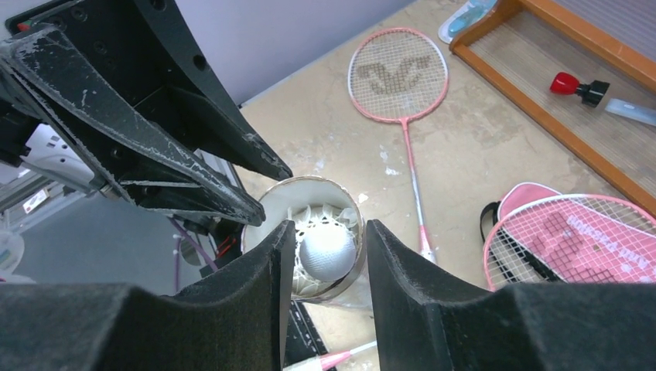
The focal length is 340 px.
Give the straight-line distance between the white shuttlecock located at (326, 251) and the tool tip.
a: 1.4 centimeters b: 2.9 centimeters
a
